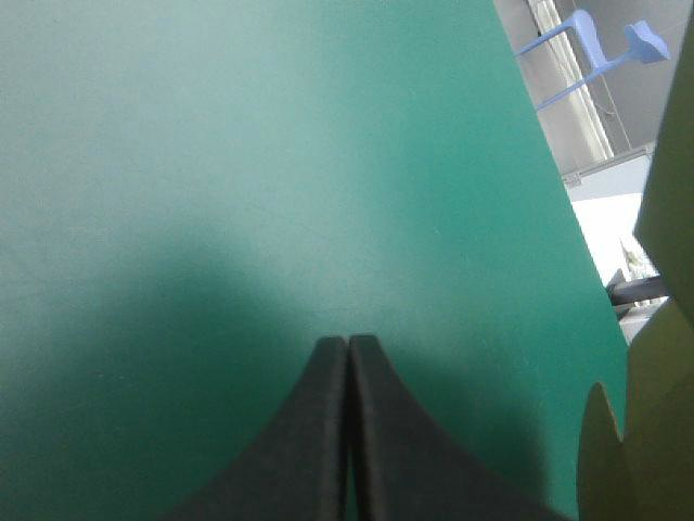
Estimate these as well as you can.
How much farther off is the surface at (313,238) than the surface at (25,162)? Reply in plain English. The front-to-back separation from the surface at (25,162) back to the surface at (313,238) is 122 mm.
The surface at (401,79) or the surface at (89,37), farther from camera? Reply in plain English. Between the surface at (401,79) and the surface at (89,37), the more distant from the lens is the surface at (401,79).
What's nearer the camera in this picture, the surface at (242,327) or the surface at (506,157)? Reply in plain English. Between the surface at (242,327) and the surface at (506,157), the one that comes first in depth is the surface at (242,327).
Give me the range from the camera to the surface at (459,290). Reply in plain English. Looking through the camera, the surface at (459,290) is about 493 mm away.
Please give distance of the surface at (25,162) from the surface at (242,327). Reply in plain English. The segment joining the surface at (25,162) and the surface at (242,327) has a length of 141 mm.
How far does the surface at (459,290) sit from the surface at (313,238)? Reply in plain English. The actual distance between the surface at (313,238) and the surface at (459,290) is close to 177 mm.
